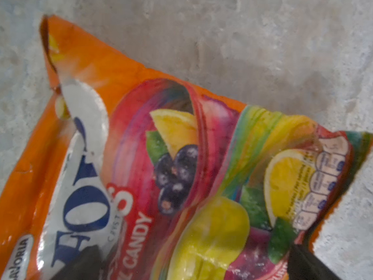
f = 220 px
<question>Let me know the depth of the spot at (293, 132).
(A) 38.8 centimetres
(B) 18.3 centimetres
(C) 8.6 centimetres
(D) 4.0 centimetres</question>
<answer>(C) 8.6 centimetres</answer>
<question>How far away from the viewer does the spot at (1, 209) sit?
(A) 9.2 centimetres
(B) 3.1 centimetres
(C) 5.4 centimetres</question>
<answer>(A) 9.2 centimetres</answer>
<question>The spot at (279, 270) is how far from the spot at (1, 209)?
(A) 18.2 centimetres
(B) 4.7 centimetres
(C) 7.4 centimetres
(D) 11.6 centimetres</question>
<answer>(D) 11.6 centimetres</answer>
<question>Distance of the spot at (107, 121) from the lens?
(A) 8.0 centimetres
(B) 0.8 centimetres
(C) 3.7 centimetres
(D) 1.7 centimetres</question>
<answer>(A) 8.0 centimetres</answer>
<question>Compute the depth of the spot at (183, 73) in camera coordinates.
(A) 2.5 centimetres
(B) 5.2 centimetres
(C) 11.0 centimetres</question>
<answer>(C) 11.0 centimetres</answer>
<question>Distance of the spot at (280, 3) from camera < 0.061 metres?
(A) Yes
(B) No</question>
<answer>(B) No</answer>
